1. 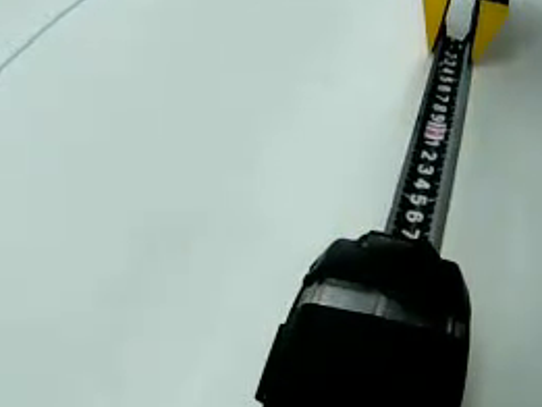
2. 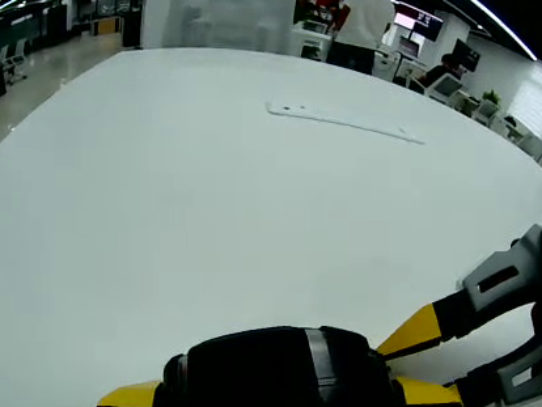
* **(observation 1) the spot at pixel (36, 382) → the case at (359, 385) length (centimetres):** 17
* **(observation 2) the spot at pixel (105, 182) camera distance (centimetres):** 23
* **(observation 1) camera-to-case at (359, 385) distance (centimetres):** 9
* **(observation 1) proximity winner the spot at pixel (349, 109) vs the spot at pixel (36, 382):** spot at pixel (36, 382)
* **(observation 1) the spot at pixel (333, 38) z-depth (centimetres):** 31
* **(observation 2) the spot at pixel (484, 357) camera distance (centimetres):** 14
